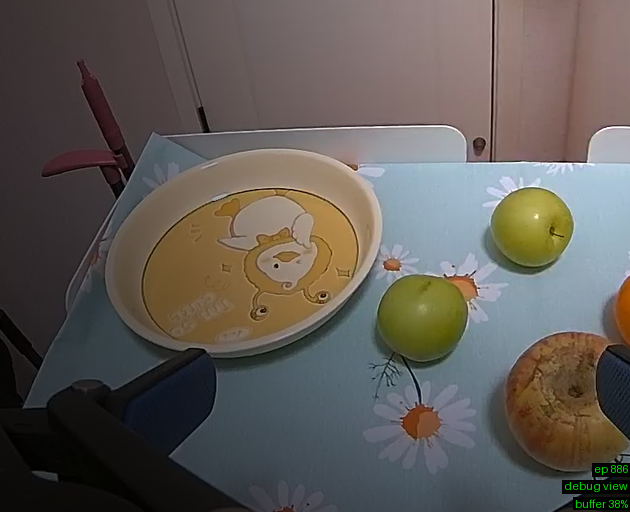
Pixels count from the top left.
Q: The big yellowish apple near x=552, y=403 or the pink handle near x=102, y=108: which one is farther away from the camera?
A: The pink handle.
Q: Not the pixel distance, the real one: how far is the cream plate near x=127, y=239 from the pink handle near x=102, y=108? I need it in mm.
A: 254mm.
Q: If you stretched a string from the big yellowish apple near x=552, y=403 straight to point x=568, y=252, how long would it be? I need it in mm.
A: 168mm.
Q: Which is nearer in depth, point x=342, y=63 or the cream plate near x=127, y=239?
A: The cream plate near x=127, y=239.
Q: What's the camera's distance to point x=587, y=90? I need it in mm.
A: 1121mm.
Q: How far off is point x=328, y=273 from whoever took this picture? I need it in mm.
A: 409mm.
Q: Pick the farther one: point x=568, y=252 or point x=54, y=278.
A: Point x=54, y=278.
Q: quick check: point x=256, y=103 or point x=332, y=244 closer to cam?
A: Point x=332, y=244.
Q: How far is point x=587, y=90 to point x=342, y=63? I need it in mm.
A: 573mm.
